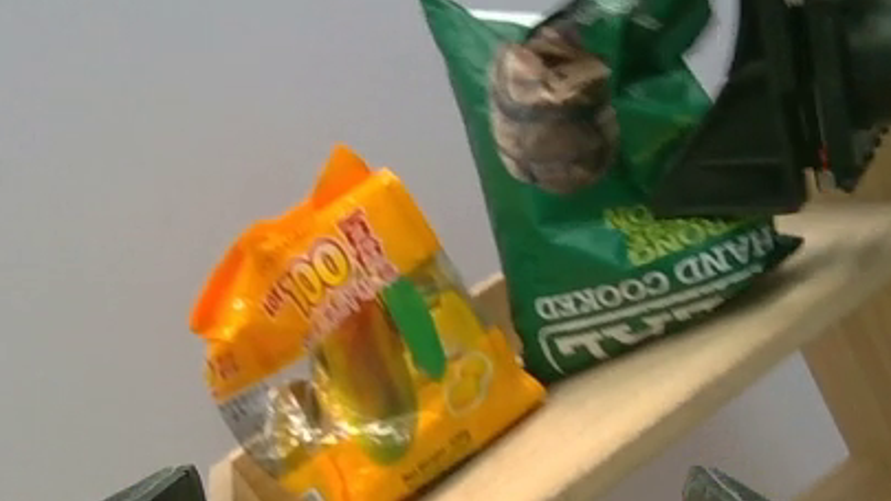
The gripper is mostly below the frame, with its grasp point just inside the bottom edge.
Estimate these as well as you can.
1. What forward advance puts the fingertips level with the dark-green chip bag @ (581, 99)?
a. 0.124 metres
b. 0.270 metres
b. 0.270 metres
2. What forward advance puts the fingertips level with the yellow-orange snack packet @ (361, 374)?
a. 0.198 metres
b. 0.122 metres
a. 0.198 metres
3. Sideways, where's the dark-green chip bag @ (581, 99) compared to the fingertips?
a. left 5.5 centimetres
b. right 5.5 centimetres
b. right 5.5 centimetres
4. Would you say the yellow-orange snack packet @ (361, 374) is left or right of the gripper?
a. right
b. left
b. left
